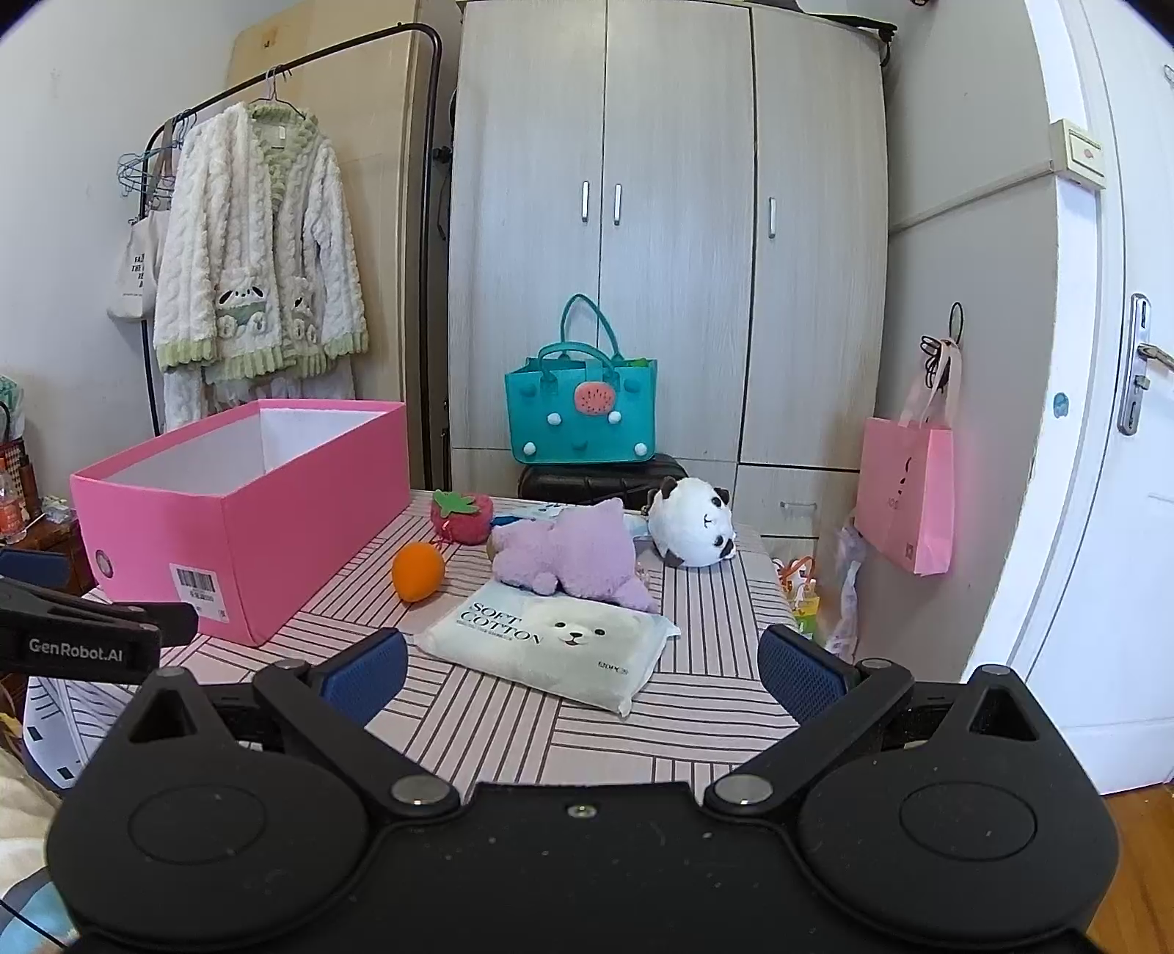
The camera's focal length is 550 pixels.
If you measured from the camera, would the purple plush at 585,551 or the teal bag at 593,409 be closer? The purple plush
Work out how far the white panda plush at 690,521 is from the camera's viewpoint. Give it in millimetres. 418 millimetres
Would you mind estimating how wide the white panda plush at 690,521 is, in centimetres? 6.8 centimetres
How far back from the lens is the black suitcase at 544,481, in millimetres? 1056 millimetres
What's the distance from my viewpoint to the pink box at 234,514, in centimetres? 27.6 centimetres
